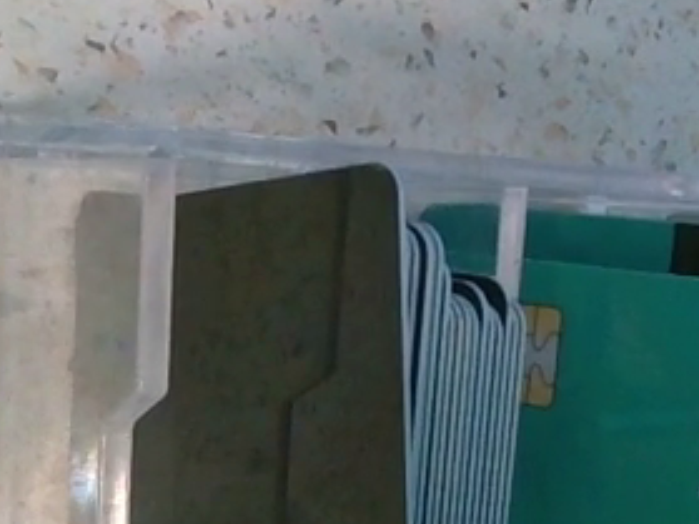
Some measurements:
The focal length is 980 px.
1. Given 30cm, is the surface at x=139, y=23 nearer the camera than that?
yes
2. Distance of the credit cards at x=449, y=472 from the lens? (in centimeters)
approximately 8.5cm
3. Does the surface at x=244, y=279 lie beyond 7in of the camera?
no
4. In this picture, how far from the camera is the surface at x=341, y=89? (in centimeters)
approximately 14.1cm
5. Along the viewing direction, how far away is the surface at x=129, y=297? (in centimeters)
approximately 13.3cm
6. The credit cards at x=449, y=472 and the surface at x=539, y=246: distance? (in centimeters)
approximately 3.3cm
